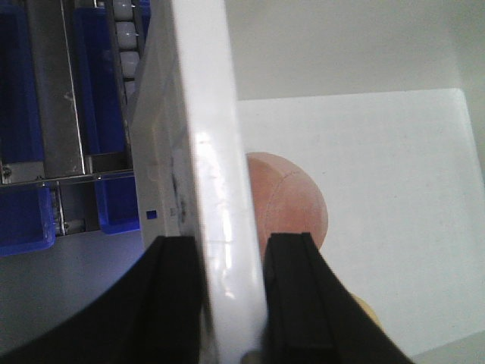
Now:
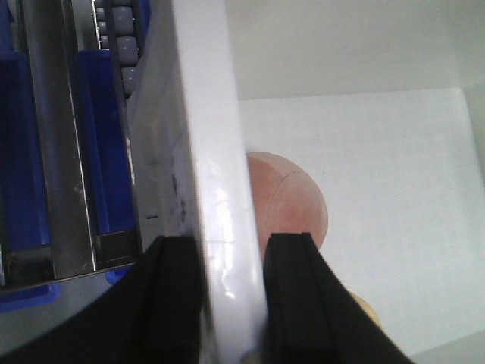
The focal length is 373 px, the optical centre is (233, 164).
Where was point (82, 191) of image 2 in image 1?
[72, 100]
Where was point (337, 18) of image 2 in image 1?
out of view
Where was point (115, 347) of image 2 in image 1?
on the gripper
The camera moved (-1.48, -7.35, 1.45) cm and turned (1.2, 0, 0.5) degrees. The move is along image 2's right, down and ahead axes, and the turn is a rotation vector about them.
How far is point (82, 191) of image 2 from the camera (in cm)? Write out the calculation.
In image 1: (72, 100)
Lens distortion: small
Without the rotation = (72, 100) rotated by (-1.2, 0, -0.5) degrees = (72, 109)
Parallax in y = 109 − 191 = -82 px
Pixels from centre = 109 − 164 = -55 px
Depth = (focal length × move down − pixels from centre × move ahead) / parallax = (373 × (-7.35) − (-55) × 1.45) / (-82) = (-2741.55 − (-79.75)) / (-82) = -2661.8 / (-82) = 32.5 cm
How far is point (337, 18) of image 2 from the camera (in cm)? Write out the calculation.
In image 1: out of view, so can't triangulate
Estimated depth ≈ 21.6 cm
